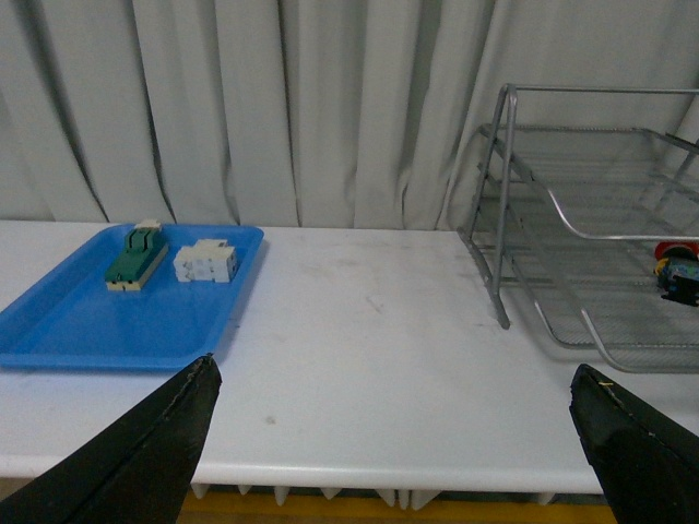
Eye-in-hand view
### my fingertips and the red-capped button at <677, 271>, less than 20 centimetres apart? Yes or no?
no

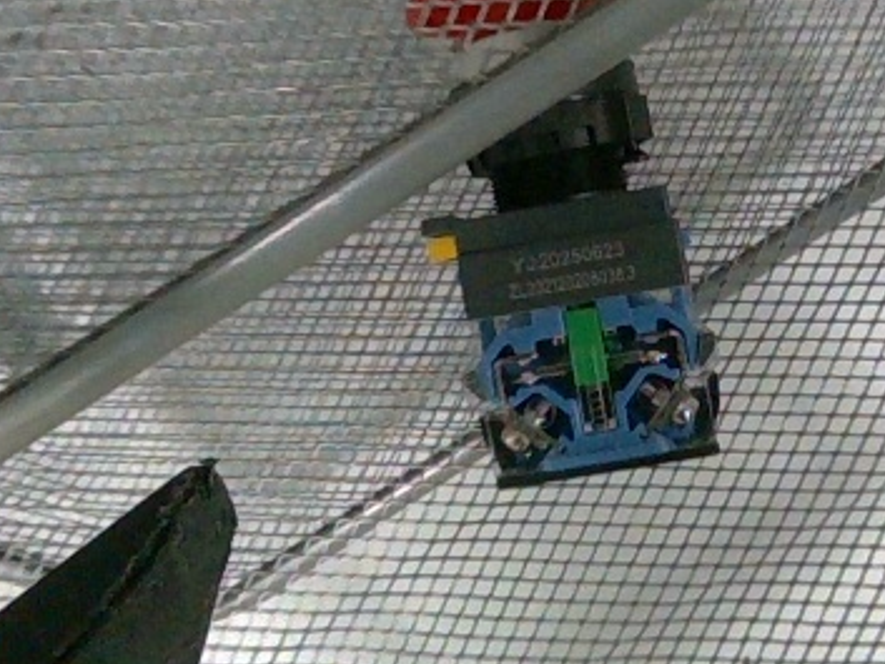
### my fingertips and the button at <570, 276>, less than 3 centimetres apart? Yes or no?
no

